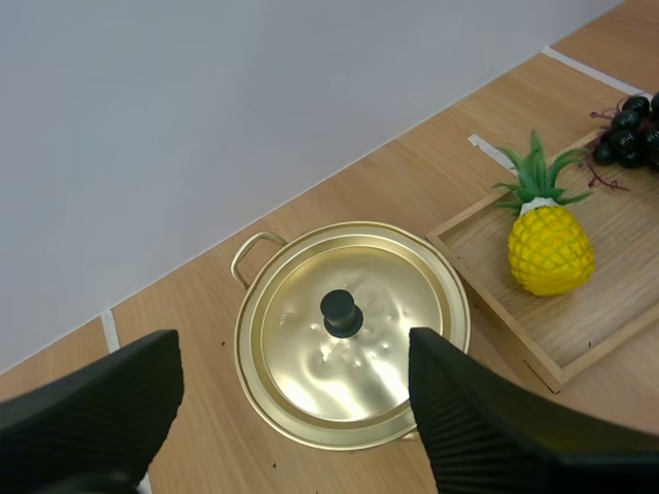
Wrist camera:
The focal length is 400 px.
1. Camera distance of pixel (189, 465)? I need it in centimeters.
32.9
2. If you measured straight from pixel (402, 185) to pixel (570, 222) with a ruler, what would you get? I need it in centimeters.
18.3
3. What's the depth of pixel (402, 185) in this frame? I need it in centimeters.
43.8
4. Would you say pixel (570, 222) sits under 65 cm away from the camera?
Yes
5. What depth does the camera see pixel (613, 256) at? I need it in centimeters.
32.9
